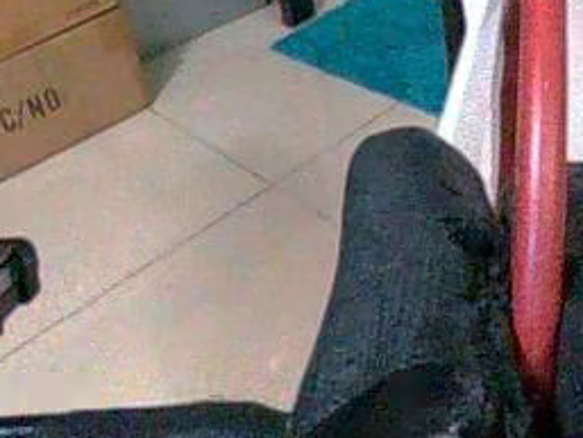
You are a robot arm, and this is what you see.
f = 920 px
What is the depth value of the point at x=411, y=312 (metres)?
It's about 0.067 m away.
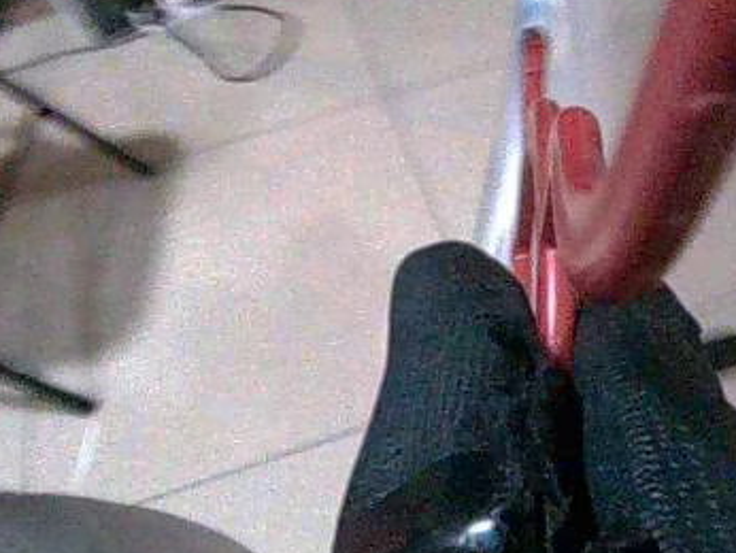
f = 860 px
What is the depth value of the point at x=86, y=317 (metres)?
It's about 1.136 m away.
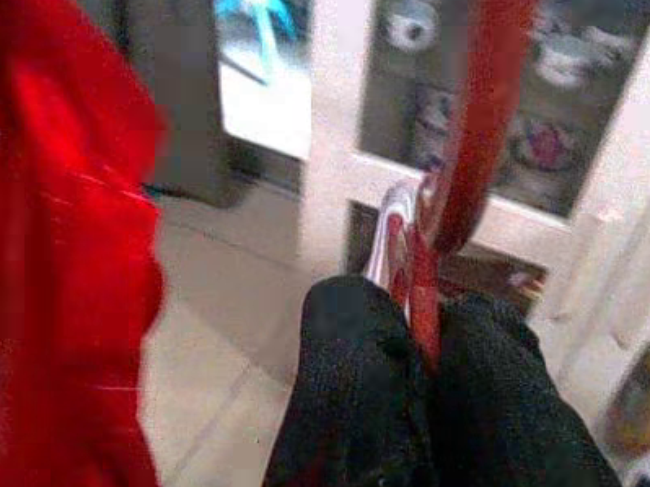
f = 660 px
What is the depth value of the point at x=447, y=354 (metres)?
It's about 0.073 m away.
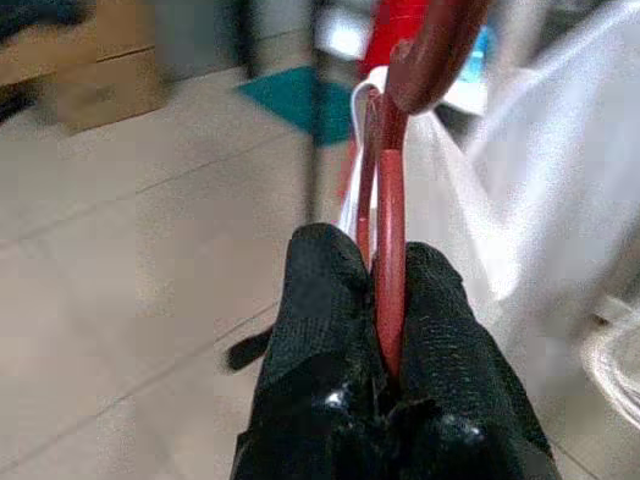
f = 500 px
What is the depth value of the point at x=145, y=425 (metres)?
It's about 0.876 m away.
